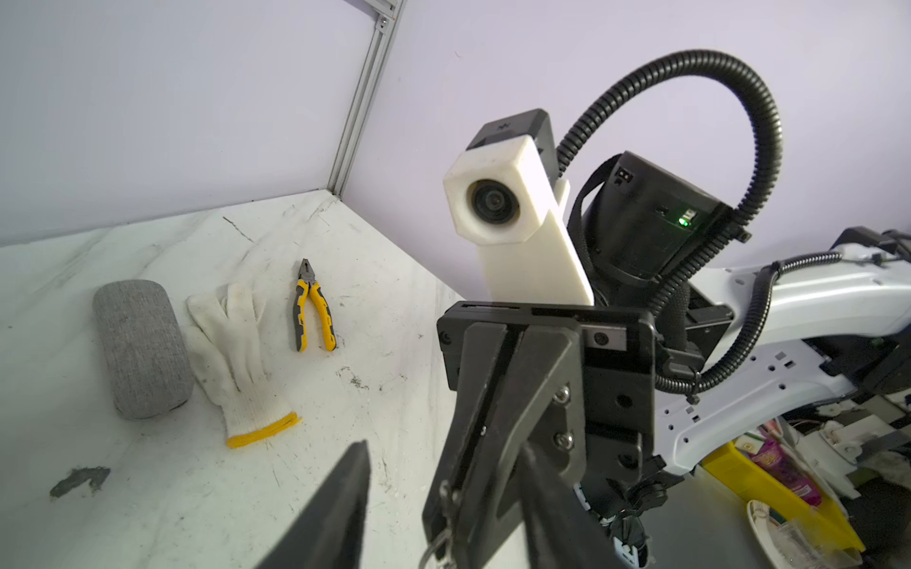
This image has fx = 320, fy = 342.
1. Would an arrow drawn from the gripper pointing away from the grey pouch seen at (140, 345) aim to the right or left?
Right
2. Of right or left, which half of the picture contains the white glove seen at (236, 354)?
Left
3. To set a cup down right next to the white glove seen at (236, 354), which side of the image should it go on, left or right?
Left
